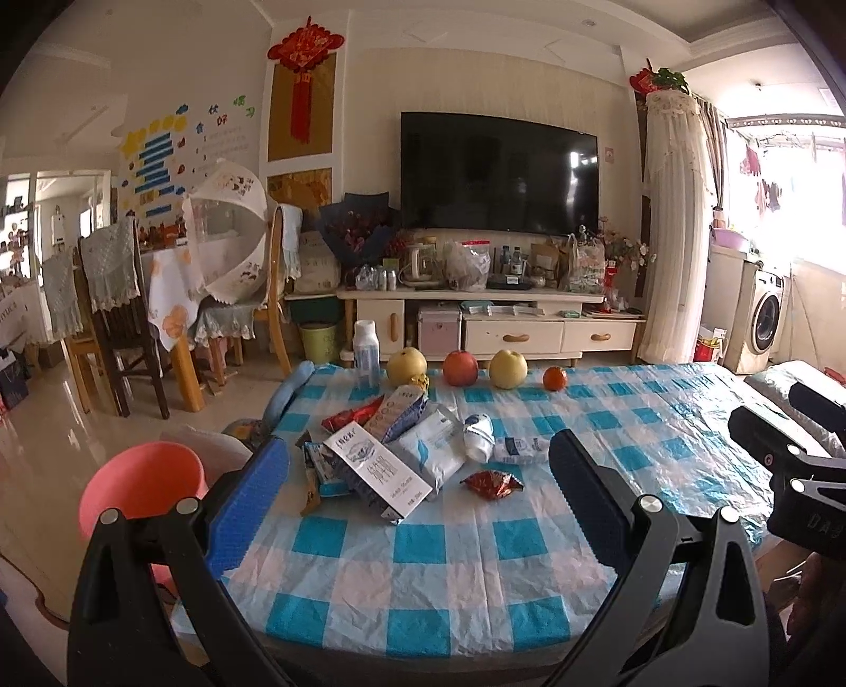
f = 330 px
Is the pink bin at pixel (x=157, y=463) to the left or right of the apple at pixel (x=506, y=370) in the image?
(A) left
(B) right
A
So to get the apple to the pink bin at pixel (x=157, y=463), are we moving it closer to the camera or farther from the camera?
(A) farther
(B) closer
B
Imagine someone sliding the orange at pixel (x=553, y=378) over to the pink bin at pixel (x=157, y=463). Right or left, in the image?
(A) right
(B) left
B
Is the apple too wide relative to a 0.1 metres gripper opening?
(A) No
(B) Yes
A
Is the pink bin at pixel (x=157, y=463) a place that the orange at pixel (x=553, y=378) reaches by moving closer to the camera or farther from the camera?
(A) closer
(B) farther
A
